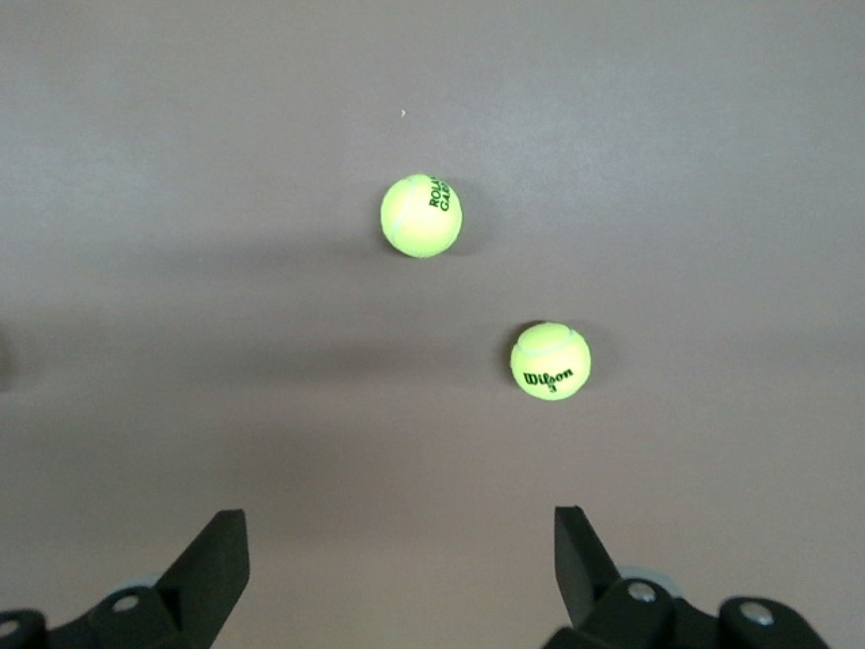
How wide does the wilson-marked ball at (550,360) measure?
About 2.7 in
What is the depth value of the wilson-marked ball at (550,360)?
About 17.0 in
